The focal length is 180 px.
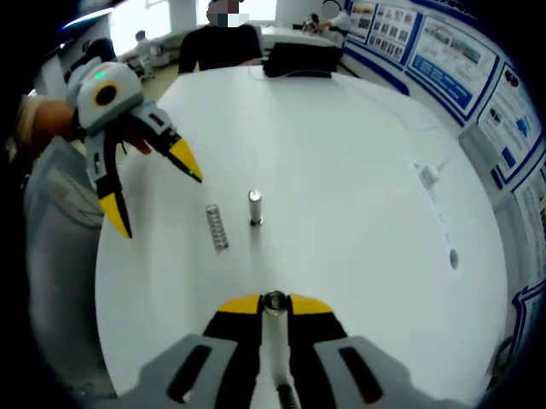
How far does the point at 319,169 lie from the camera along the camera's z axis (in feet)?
0.824

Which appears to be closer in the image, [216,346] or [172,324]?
[216,346]

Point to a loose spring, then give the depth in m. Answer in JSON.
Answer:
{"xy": [217, 227], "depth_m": 0.189}

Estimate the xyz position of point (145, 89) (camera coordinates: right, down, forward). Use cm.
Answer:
(-226.7, -211.4, 194.7)

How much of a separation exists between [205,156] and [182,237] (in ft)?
0.420

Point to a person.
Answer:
(217, 43)

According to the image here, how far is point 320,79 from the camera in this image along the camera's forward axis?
1.446ft

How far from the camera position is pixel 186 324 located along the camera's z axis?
0.144 metres

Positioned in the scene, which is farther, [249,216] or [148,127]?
[249,216]

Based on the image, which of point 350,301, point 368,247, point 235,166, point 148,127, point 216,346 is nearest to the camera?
point 216,346

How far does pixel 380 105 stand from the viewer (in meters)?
0.412

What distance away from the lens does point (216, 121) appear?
292mm

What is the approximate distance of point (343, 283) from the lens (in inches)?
7.07

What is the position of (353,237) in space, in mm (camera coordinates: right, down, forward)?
(96, 33, 207)

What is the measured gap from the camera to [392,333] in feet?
0.488

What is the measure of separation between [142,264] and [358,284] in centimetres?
25.7

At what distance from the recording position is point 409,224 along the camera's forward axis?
223 millimetres

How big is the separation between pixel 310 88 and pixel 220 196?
39.3 cm

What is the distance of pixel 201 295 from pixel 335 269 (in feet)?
0.487
